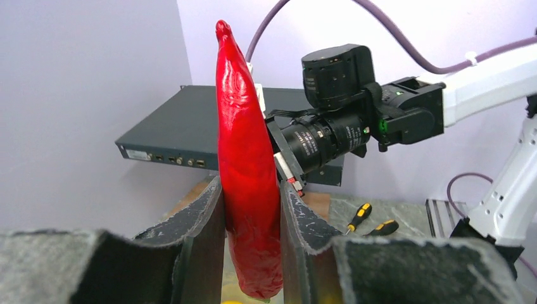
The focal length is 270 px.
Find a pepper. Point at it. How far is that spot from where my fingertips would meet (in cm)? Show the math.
Where the fingertips would meet: pixel (256, 185), depth ≈ 14.9 cm
Pepper: pixel (247, 159), depth ≈ 11.8 cm
Ahead = object depth − fingertip depth = 11.8 − 14.9 = -3.1 cm
Right of the fingertips ≈ -0.3 cm
Down from the fingertips ≈ -1.5 cm
Straight-line distance = √(ahead² + right² + down²) = √((-3.1)² + (-0.3)² + (-1.5)²) = 3.5 cm
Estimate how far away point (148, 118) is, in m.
0.611
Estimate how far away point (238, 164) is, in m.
0.118
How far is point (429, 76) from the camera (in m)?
0.324
